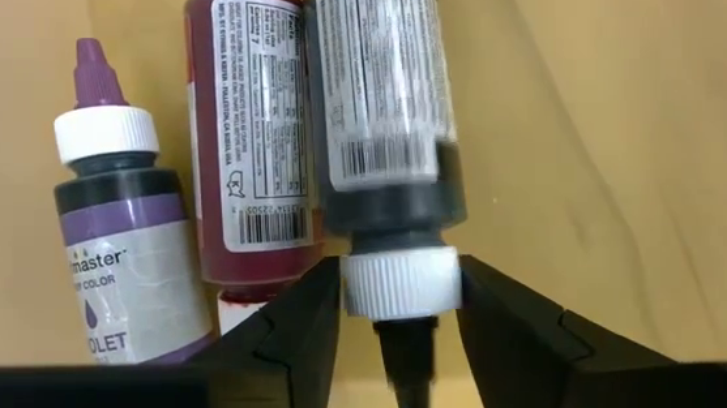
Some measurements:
Input: Does the black bottle at (x=381, y=93) sit beyond the 150mm mark from the camera? (Y/N)
Output: N
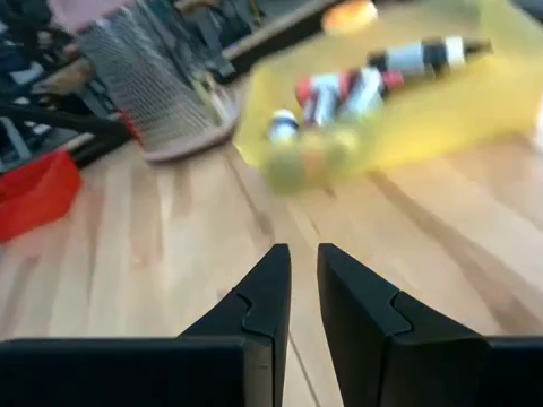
Input: Does point (x=100, y=51) sit beyond the 900mm mark from the camera? (Y/N)
Output: N
